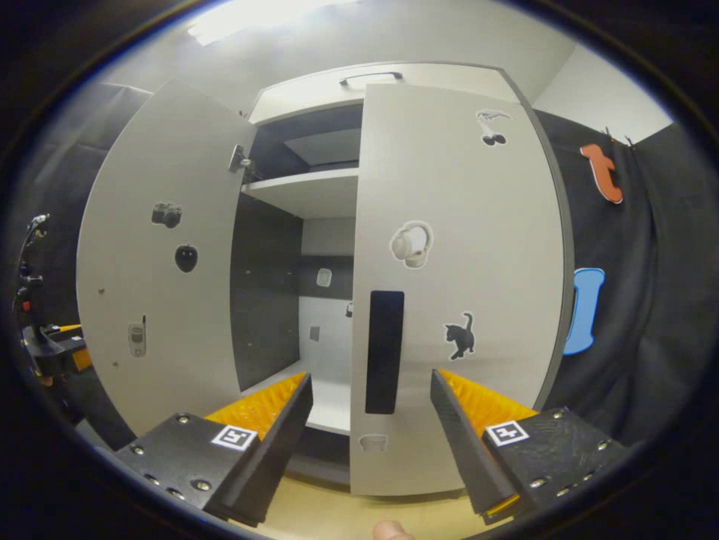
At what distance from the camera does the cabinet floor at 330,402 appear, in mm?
397 millimetres
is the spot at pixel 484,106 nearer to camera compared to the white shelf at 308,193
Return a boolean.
True
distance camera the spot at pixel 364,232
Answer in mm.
251 millimetres
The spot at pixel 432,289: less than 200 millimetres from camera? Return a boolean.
False
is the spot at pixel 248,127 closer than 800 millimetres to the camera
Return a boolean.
True
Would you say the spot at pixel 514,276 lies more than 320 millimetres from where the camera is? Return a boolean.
False
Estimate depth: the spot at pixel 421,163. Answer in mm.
245 millimetres
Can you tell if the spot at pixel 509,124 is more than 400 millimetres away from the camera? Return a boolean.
False
